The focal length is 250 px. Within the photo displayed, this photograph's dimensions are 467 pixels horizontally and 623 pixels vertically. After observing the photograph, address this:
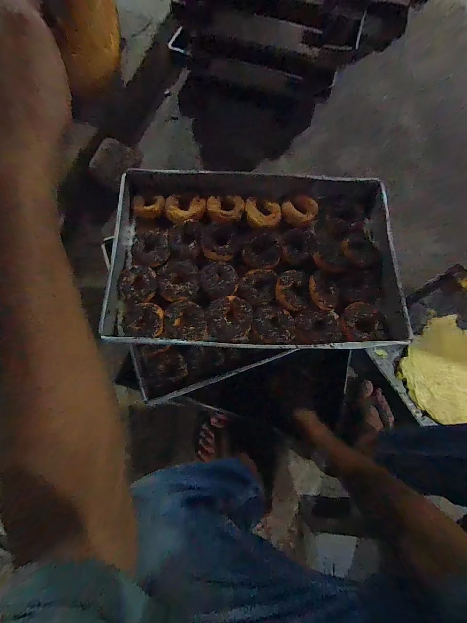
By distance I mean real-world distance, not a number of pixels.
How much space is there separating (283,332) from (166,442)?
0.417m

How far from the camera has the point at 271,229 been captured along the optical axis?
1.957 ft

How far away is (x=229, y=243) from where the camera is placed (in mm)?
583

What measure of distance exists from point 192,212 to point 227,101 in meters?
0.641

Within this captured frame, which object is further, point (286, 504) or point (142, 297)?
point (286, 504)

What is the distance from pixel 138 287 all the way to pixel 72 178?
0.473 metres

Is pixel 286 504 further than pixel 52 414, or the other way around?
pixel 286 504

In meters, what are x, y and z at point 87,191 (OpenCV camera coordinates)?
(-0.448, -0.367, 0.765)

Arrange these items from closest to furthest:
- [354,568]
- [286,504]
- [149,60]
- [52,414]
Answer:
[52,414] → [354,568] → [286,504] → [149,60]

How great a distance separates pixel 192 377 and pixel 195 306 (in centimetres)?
16.1

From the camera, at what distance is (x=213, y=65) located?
3.064 ft

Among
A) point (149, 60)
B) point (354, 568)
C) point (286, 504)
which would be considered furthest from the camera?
point (149, 60)

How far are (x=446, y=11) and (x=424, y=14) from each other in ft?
0.286

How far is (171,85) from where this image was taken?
97.5cm

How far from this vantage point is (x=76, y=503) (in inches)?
6.83

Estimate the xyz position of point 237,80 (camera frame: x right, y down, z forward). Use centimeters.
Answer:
(1.3, -84.2, 91.3)

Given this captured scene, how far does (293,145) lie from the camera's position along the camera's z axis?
0.932 metres

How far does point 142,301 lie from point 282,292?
11.82 inches

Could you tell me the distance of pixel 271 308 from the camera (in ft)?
1.768

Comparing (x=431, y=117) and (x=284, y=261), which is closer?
(x=284, y=261)

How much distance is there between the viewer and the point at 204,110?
3.113ft

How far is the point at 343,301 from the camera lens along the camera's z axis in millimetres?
550

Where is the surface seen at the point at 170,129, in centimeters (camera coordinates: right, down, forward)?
(-24.4, -70.3, 96.6)
